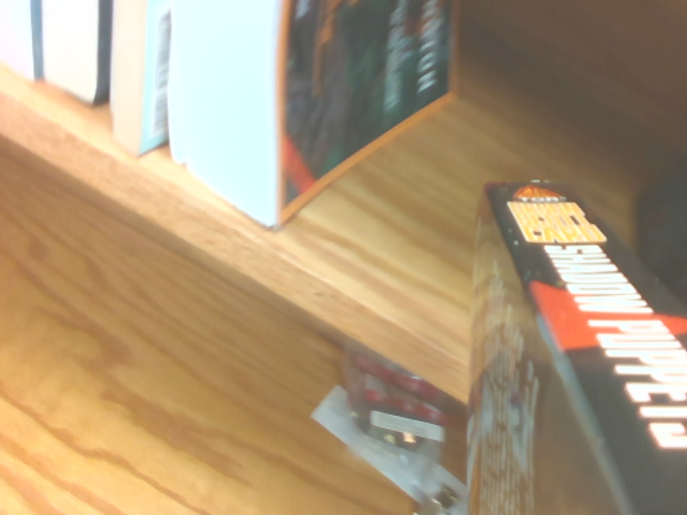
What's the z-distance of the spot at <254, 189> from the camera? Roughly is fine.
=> roughly 12 inches
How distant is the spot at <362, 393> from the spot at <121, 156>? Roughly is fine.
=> roughly 17 inches
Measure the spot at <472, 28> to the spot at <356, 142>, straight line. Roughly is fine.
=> roughly 10 inches
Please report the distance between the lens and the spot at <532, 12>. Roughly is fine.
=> roughly 23 inches
